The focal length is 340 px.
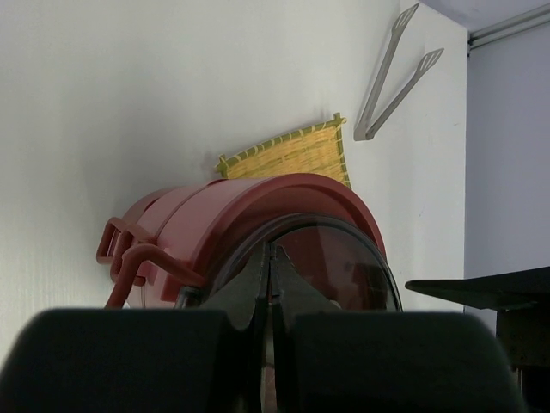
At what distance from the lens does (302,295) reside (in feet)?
0.290

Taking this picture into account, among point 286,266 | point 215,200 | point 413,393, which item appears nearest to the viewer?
point 413,393

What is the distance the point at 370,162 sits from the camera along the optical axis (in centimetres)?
56.5

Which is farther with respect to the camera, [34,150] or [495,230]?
[495,230]

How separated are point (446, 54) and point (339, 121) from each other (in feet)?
1.284

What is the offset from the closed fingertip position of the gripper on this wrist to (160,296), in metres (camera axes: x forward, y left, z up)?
(0.017, 0.056, -0.024)

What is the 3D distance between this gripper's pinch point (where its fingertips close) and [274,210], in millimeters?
40

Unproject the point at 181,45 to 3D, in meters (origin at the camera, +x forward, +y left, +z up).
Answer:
(0.377, 0.107, 0.186)

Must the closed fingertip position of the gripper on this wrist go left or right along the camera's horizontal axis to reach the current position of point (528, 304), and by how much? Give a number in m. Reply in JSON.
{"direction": "right", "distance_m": 0.173}

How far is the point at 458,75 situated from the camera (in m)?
0.723

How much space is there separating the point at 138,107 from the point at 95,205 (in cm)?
11.2

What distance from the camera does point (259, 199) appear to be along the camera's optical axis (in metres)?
0.173

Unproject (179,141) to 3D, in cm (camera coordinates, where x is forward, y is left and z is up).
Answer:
(37.9, 11.0, 7.7)

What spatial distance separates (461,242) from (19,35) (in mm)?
821

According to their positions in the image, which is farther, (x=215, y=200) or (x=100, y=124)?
(x=100, y=124)

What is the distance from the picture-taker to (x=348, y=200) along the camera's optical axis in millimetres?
207

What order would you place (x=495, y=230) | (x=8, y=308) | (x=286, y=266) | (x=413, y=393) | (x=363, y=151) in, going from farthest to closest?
(x=495, y=230), (x=363, y=151), (x=8, y=308), (x=286, y=266), (x=413, y=393)

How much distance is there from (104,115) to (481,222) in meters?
0.829

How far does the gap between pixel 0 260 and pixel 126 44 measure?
0.239 m

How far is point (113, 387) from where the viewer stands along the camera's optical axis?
0.030 m

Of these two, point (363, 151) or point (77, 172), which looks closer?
point (77, 172)

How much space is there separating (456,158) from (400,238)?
26.0 centimetres

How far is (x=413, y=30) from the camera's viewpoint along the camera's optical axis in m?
0.625

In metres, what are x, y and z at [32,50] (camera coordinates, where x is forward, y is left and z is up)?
(0.300, 0.221, 0.144)

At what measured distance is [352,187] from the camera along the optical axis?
54.2 centimetres

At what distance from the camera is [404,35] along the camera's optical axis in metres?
0.608

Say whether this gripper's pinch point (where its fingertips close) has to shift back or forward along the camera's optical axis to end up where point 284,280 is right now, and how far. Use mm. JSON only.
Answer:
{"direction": "back", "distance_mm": 50}
